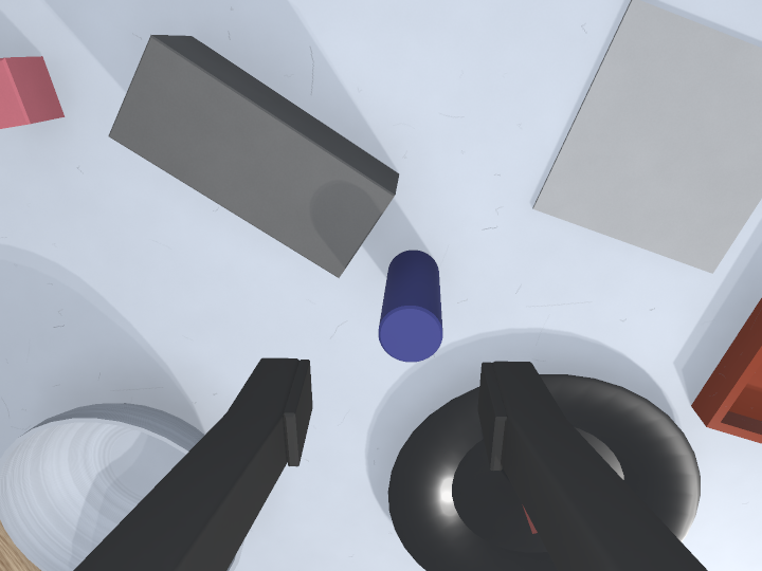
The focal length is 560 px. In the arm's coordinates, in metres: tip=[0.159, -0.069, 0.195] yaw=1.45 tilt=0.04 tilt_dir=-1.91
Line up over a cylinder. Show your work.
Cylinder: pixel (412, 308)
Where the gripper would land: (413, 170)
Error right in the image ~ 0.002 m
Error up in the image ~ -0.047 m
Image right, in the arm's axes = (cos(yaw), sin(yaw)) = (cos(1.45), sin(1.45)) = (0.121, 0.993)
Image up, in the arm's axes = (-sin(yaw), cos(yaw)) = (-0.993, 0.121)
Move = error right * image right + error up * image up = 0.002 * (0.121, 0.993) + (-0.047) * (-0.993, 0.121) = (0.047, -0.004) m
Goal = tip + move = (0.159, -0.069) + (0.047, -0.004) = (0.206, -0.073) m
Length of the move = sqrt(0.047**2 + (-0.004)**2) = 0.047 m
Already lined up (within 0.02 m)? 0.047 >= 0.02, so no
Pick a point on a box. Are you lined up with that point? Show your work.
Box: pixel (252, 151)
Where the gripper would land: (413, 170)
Error right in the image ~ -0.074 m
Error up in the image ~ 0.016 m
Image right, in the arm's axes = (cos(yaw), sin(yaw)) = (cos(1.45), sin(1.45)) = (0.121, 0.993)
Image up, in the arm's axes = (-sin(yaw), cos(yaw)) = (-0.993, 0.121)
Move = error right * image right + error up * image up = -0.074 * (0.121, 0.993) + 0.016 * (-0.993, 0.121) = (-0.025, -0.072) m
Goal = tip + move = (0.159, -0.069) + (-0.025, -0.072) = (0.134, -0.141) m
Length of the move = sqrt((-0.025)**2 + (-0.072)**2) = 0.076 m
Lined up (within 0.02 m)? 0.076 >= 0.02, so no
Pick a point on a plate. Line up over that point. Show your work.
Plate: pixel (483, 503)
Where the gripper would land: (413, 170)
Error right in the image ~ 0.054 m
Error up in the image ~ -0.231 m
Image right, in the arm's axes = (cos(yaw), sin(yaw)) = (cos(1.45), sin(1.45)) = (0.121, 0.993)
Image up, in the arm's axes = (-sin(yaw), cos(yaw)) = (-0.993, 0.121)
Move = error right * image right + error up * image up = 0.054 * (0.121, 0.993) + (-0.231) * (-0.993, 0.121) = (0.236, 0.026) m
Goal = tip + move = (0.159, -0.069) + (0.236, 0.026) = (0.395, -0.043) m
Length of the move = sqrt(0.236**2 + 0.026**2) = 0.237 m
Already lined up (within 0.02 m)? 0.237 >= 0.02, so no
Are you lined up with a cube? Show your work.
Cube: pixel (26, 92)
Where the gripper would land: (413, 170)
Error right in the image ~ -0.193 m
Error up in the image ~ 0.040 m
Image right, in the arm's axes = (cos(yaw), sin(yaw)) = (cos(1.45), sin(1.45)) = (0.121, 0.993)
Image up, in the arm's axes = (-sin(yaw), cos(yaw)) = (-0.993, 0.121)
Move = error right * image right + error up * image up = -0.193 * (0.121, 0.993) + 0.040 * (-0.993, 0.121) = (-0.063, -0.187) m
Goal = tip + move = (0.159, -0.069) + (-0.063, -0.187) = (0.096, -0.256) m
Length of the move = sqrt((-0.063)**2 + (-0.187)**2) = 0.197 m
Lined up (within 0.02 m)? 0.197 >= 0.02, so no
